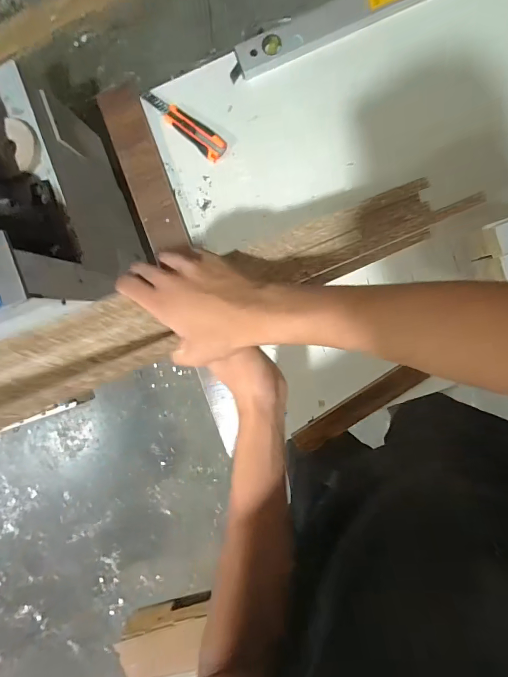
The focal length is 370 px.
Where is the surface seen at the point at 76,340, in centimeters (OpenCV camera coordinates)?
(-17.8, 0.2, 37.2)

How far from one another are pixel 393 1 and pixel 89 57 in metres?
1.391

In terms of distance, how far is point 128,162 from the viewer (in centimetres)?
66.5

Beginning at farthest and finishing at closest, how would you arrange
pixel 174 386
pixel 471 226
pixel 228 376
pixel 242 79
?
pixel 174 386 > pixel 242 79 > pixel 471 226 > pixel 228 376

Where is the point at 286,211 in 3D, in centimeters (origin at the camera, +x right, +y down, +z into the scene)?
(5.8, -22.9, 66.5)

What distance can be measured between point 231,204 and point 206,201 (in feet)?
0.155

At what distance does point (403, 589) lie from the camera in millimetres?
312

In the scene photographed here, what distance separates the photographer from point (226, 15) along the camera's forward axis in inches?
53.14

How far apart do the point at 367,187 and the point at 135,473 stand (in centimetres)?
141.7

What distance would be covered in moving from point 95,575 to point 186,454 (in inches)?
27.38

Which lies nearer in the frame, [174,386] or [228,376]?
[228,376]

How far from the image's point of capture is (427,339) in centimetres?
27.6

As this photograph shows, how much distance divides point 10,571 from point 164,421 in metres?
1.034

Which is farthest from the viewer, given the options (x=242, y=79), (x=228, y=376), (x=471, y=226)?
(x=242, y=79)

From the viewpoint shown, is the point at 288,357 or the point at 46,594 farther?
the point at 46,594

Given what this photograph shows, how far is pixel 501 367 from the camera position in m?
0.260

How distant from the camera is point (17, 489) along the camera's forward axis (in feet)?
5.322

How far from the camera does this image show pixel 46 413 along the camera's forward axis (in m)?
0.690

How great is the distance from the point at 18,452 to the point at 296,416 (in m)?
1.458

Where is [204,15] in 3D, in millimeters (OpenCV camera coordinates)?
(-187, -1211, 1384)

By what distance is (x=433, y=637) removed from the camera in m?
0.264

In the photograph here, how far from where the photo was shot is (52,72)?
1485mm

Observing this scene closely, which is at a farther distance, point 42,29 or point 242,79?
point 42,29
